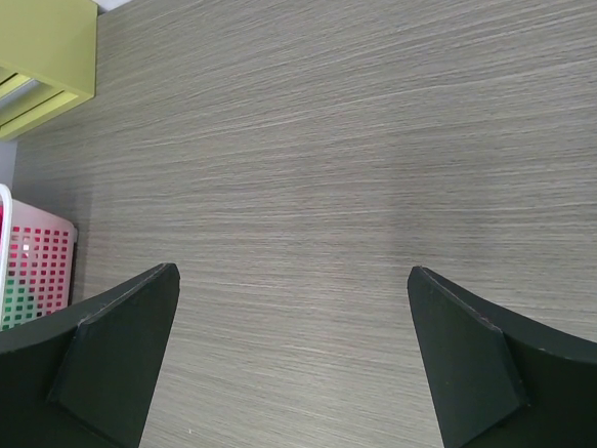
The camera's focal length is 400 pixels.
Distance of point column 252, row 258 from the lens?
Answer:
39.1 centimeters
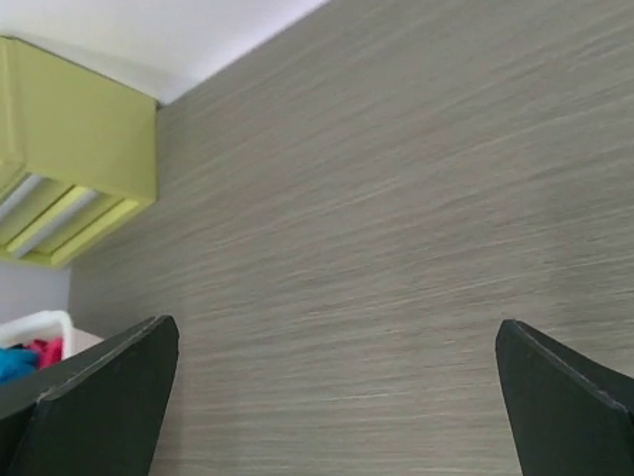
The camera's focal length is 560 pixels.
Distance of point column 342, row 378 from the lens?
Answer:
43.3 centimeters
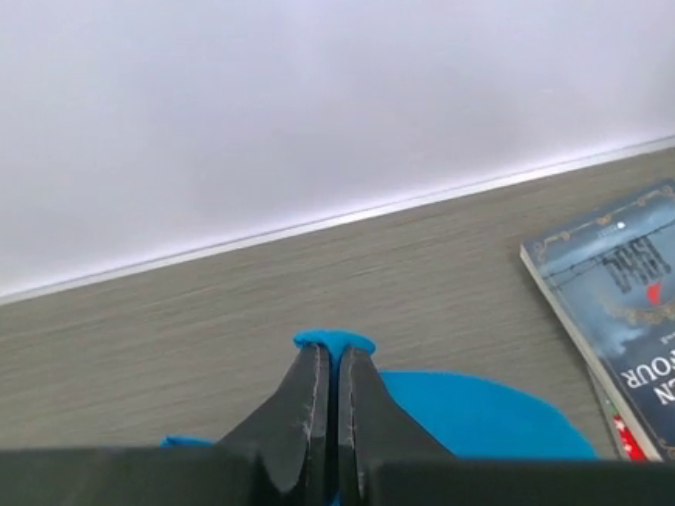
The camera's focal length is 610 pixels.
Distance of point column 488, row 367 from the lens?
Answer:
52.2 centimeters
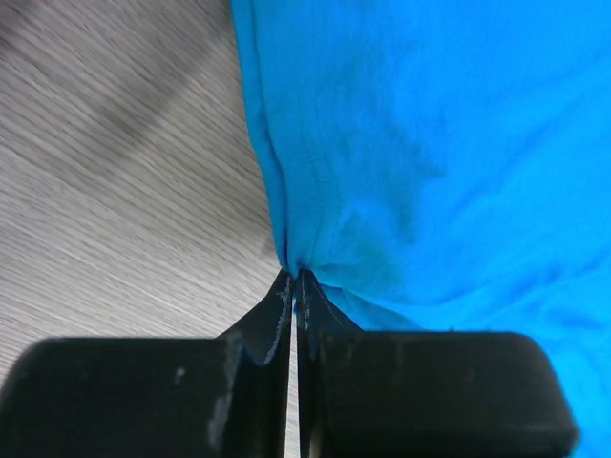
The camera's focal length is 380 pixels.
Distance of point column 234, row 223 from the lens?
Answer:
16.0 centimeters
